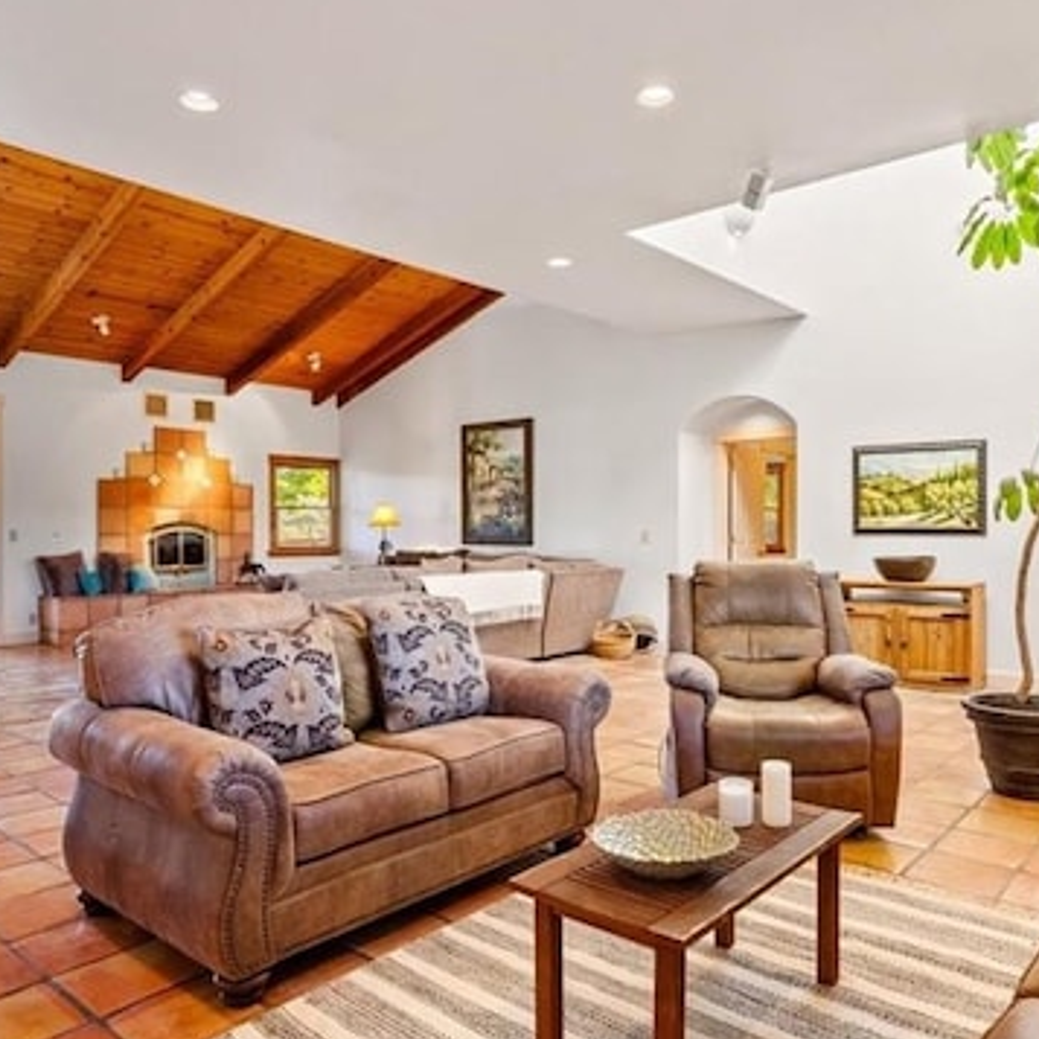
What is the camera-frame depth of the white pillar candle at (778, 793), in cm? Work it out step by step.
Edges: (776, 759), (776, 828)
True span across the view: about 17.8 cm
Span in the image = 828 - 759 = 69 px
Focal length: about 890 px
Distance = focal length * true span / span in the image = 890 * 17.8 / 69 = 229.6 cm
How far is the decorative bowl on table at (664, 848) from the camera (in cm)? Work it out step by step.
Edges: (589, 841), (740, 841)
True span across the view: about 34.0 cm
Span in the image = 740 - 589 = 151 px
Distance = focal length * true span / span in the image = 890 * 34.0 / 151 = 200.4 cm
